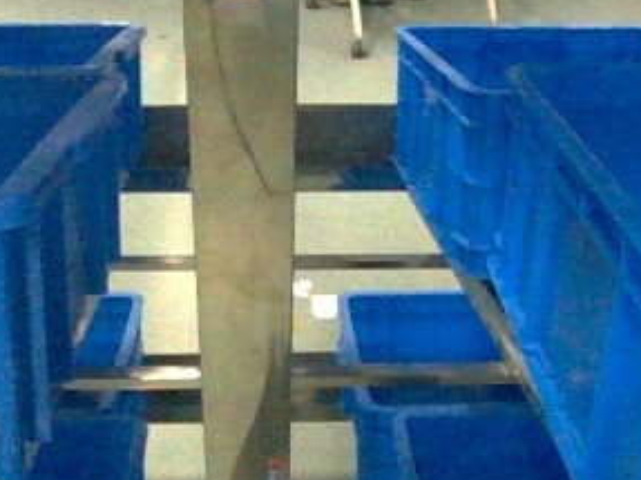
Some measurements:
**Question:** Using depth, how far is the rack post seen at (240, 210) from the surface at (63, 289) in meters? Return JSON.
**Answer:** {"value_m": 0.261}

**Question:** Depth estimate for the surface at (63, 289), please. (Unit: meters) Return JSON.
**Answer:** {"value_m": 0.551}

**Question:** Is the surface at (23, 465) nearer the camera than the rack post seen at (240, 210) is? Return JSON.
**Answer:** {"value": false}

